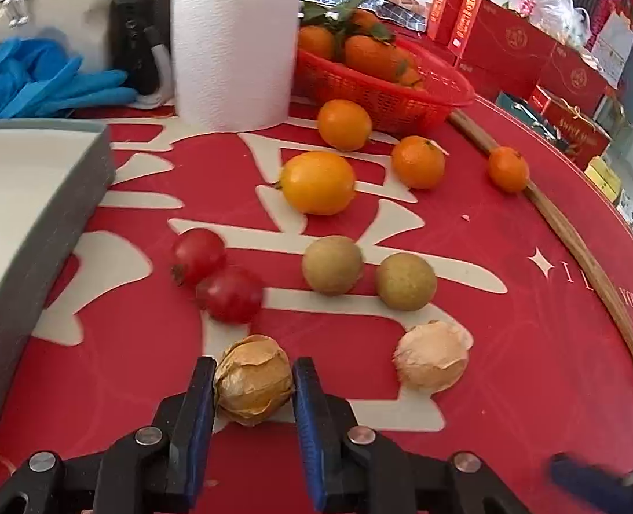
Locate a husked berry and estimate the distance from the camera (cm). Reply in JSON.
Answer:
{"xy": [255, 386], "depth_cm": 10.1}

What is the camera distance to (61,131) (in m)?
0.145

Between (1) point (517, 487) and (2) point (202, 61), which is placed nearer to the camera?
(1) point (517, 487)

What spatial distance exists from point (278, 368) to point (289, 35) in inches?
7.46

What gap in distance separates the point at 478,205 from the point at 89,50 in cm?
30.4

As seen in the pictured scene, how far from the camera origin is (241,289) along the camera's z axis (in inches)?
5.13

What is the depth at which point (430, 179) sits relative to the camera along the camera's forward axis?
0.695ft

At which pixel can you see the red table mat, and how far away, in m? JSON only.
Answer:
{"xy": [493, 405], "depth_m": 0.142}

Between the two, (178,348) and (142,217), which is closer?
(178,348)

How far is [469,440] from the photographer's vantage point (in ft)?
0.425

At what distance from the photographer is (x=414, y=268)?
0.149 metres

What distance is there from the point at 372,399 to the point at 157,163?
16.9 cm

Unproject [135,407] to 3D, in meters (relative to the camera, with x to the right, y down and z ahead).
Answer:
(-0.063, 0.054, 0.107)

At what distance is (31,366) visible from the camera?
10.1cm

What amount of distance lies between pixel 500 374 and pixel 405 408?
59 millimetres

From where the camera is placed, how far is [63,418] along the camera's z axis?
9.5cm

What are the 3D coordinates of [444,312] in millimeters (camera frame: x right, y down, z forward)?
(65, 26, 168)

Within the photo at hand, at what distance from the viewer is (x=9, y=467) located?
0.075 metres

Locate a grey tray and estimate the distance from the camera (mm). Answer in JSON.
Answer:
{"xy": [30, 255], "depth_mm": 102}

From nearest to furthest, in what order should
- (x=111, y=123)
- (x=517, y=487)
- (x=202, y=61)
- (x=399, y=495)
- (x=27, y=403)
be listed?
1. (x=399, y=495)
2. (x=27, y=403)
3. (x=517, y=487)
4. (x=202, y=61)
5. (x=111, y=123)
